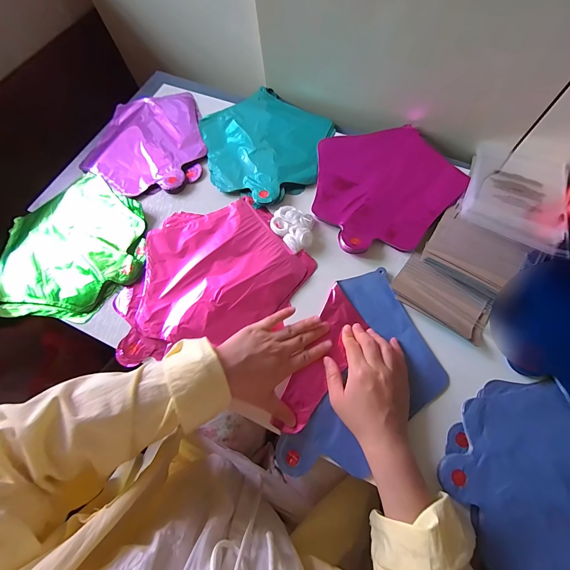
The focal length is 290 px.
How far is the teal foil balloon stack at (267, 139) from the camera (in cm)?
50.7
